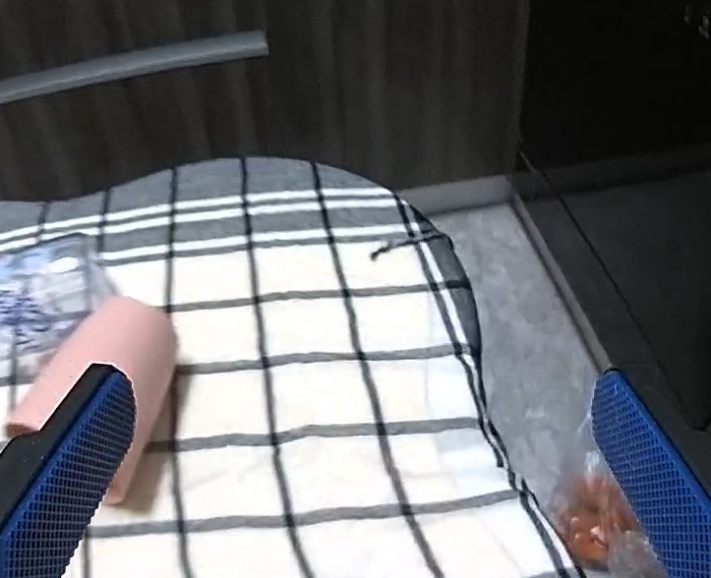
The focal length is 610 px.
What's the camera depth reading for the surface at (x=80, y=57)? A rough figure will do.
I'd estimate 80 centimeters.
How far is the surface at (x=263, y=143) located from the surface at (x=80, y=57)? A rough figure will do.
approx 33 centimeters
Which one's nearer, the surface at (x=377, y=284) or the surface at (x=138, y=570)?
It's the surface at (x=138, y=570).
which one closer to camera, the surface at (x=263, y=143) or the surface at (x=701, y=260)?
Should be the surface at (x=701, y=260).
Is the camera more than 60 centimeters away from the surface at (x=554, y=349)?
Yep
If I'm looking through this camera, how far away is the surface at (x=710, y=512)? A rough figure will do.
Looks like 7 centimeters.
